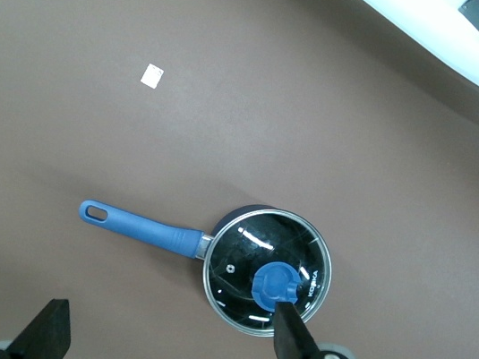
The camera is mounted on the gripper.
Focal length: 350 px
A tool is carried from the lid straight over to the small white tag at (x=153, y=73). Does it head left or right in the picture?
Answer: left
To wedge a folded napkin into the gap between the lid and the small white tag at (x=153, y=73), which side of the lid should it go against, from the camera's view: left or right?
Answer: left
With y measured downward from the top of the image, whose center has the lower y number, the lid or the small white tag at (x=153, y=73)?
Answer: the small white tag
